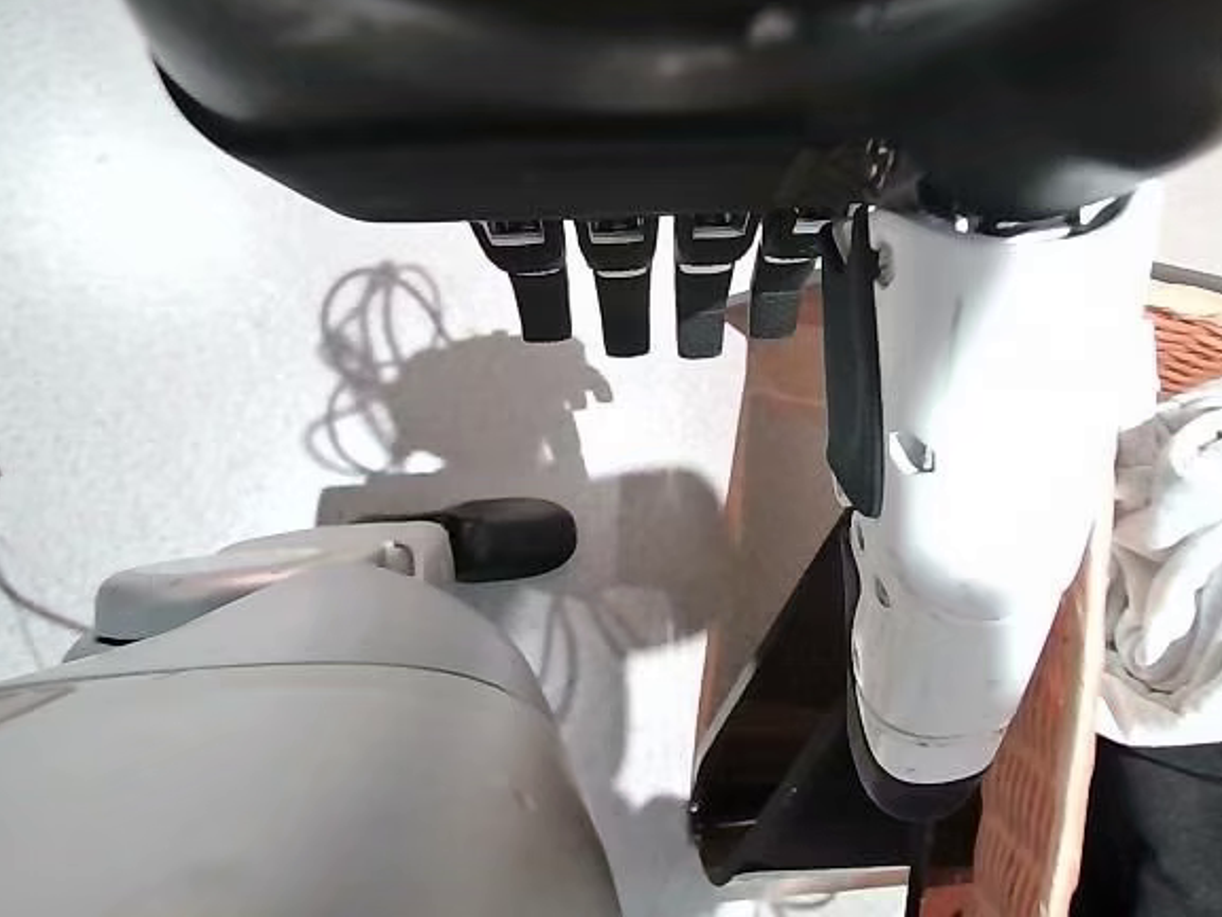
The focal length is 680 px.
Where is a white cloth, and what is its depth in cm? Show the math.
Pixel: (1216, 555)
Edges: (1209, 384), (1209, 740)
Apparent size = 740 - 384 = 356 px
Actual size: about 12.0 cm
Depth = focal length * actual size / apparent size = 680 * 12.0 / 356 = 22.9 cm
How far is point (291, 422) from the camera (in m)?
0.520
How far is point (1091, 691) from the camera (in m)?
0.237
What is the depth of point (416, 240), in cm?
55.5
